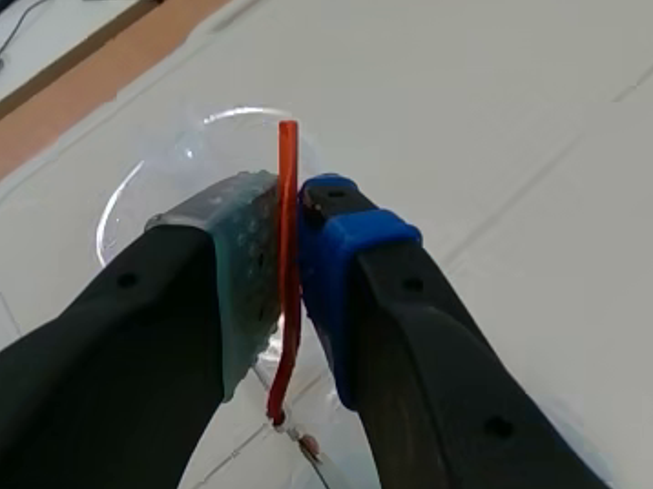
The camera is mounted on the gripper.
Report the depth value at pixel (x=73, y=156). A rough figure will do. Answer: 46 centimeters
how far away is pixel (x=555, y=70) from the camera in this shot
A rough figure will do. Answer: 37 centimeters
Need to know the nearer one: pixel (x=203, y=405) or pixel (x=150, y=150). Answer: pixel (x=203, y=405)
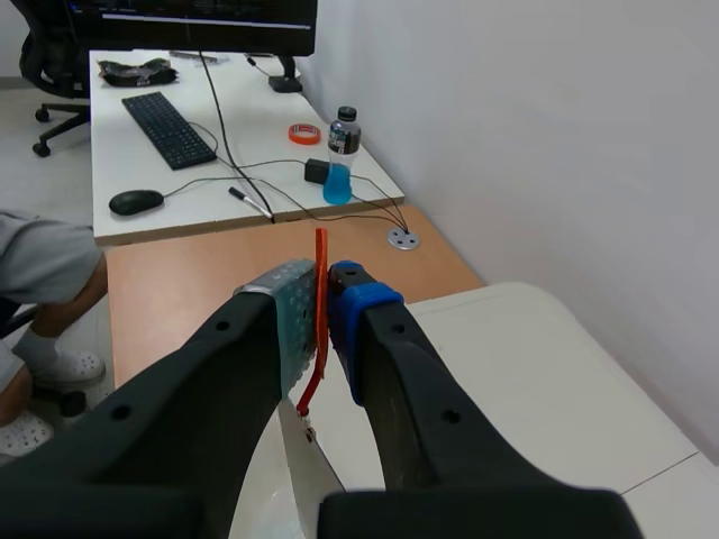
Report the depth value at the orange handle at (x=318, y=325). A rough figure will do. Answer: 12 centimeters
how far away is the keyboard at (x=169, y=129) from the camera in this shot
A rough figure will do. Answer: 117 centimeters
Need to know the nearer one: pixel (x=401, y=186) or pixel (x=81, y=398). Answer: pixel (x=401, y=186)
